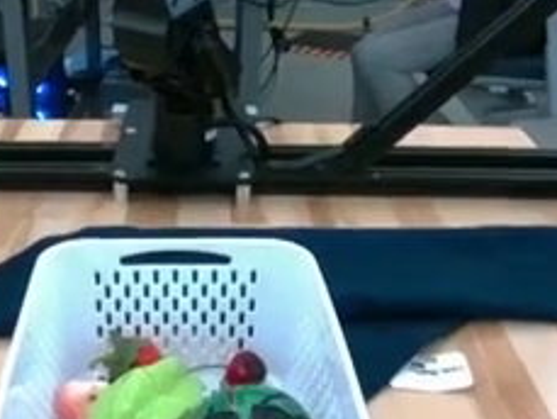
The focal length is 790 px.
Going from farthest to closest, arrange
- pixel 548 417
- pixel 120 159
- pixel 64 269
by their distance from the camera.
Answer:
pixel 120 159 > pixel 548 417 > pixel 64 269

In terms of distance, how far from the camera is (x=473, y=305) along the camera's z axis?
54.2 cm

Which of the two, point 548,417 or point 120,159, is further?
point 120,159

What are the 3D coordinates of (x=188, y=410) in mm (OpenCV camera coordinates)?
(-44, 97, 371)

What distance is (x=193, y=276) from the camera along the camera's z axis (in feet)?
1.398

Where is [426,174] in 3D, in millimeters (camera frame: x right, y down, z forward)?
(127, -29, 728)

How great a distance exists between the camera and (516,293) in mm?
563

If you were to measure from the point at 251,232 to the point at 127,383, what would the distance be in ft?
0.861

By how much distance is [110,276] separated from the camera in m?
0.415

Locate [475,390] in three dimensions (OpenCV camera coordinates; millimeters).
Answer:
(114, 107, 475)

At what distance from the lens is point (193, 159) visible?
698 millimetres

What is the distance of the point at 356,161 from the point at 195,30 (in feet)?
0.596

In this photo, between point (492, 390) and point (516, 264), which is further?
point (516, 264)

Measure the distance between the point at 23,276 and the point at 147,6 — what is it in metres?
0.231

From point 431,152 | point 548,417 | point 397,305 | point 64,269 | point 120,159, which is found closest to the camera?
point 64,269

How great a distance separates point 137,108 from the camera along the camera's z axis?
80.0 centimetres

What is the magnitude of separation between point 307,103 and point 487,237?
7.922ft

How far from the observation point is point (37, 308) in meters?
0.368

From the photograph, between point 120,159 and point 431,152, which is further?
point 431,152

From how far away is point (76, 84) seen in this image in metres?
2.609

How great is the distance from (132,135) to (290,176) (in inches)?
6.16

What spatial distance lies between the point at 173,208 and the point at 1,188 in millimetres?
160

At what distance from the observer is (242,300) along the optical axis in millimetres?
435
